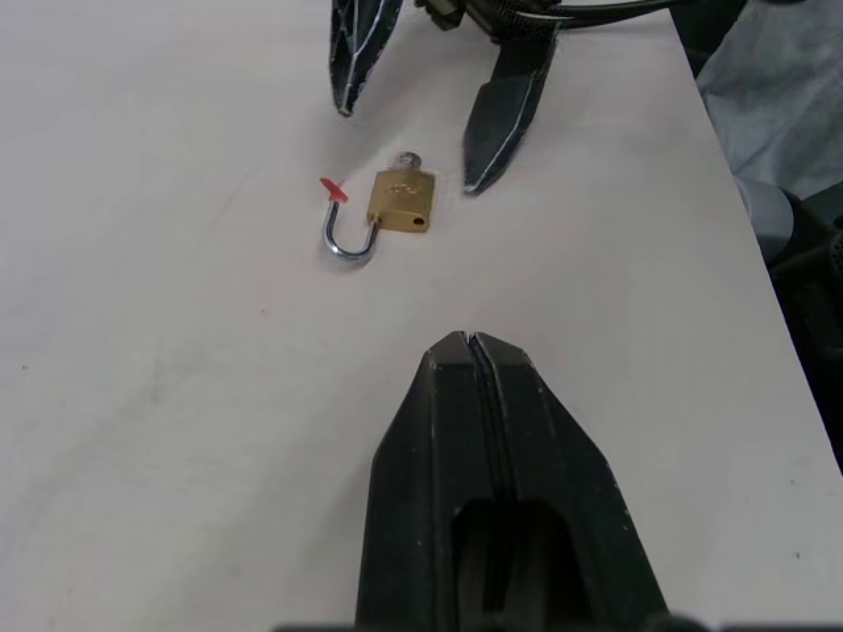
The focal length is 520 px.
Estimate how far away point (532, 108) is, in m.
0.21
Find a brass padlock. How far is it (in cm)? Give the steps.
Position in the image: (402, 191)
Edge pixels: (373, 187), (433, 197)
Size in pixels = sqrt((433 - 373)^2 + (197 - 187)^2) = 61 px
Actual size ≈ 2.2 cm
Distance = focal length * actual size / size in pixels = 520 * 2.2 / 61 = 18.8 cm
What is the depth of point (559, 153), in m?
0.21
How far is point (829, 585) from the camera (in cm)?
13.1
